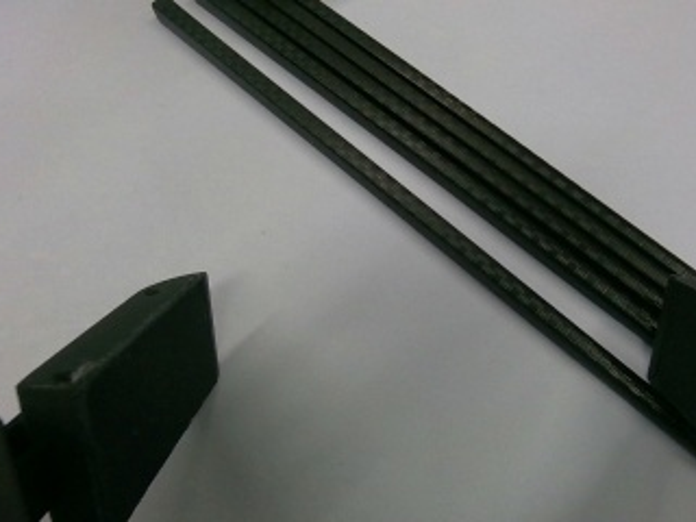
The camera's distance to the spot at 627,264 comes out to 4.0 inches.
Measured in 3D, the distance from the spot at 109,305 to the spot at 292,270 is 1.6 inches.
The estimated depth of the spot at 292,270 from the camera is 4.3 inches.
